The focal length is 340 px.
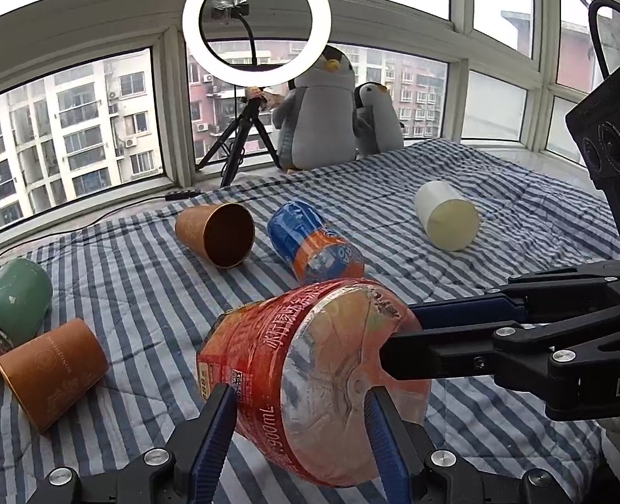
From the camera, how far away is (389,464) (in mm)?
78

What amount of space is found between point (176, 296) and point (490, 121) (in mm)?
1418

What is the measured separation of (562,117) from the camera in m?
1.248

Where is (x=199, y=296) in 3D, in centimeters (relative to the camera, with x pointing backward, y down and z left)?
(-33.6, 4.4, 11.4)

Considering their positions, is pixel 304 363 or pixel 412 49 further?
pixel 412 49

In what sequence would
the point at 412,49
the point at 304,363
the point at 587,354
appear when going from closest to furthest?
the point at 587,354 → the point at 304,363 → the point at 412,49

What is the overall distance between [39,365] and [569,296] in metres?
0.322

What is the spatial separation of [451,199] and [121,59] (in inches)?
24.92

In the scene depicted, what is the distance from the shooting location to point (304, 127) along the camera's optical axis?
68.6 centimetres

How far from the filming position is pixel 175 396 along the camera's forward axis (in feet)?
0.737

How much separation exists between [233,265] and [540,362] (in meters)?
0.342

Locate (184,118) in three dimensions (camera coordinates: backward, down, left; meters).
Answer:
(-0.606, -0.272, 0.243)

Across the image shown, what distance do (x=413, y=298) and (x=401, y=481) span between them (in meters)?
0.284

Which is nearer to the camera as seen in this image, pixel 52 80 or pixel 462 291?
pixel 462 291

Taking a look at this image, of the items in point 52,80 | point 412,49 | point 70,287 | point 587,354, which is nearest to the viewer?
point 587,354

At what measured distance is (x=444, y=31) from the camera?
0.811 metres

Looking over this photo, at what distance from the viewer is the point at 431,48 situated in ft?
2.739

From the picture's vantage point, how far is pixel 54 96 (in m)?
0.466

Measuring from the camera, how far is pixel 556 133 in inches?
51.62

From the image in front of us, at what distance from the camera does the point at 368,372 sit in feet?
0.383

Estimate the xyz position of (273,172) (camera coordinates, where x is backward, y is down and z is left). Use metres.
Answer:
(-0.728, -0.175, 0.077)

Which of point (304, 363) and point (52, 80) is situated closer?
point (304, 363)

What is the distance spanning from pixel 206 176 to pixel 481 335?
677mm
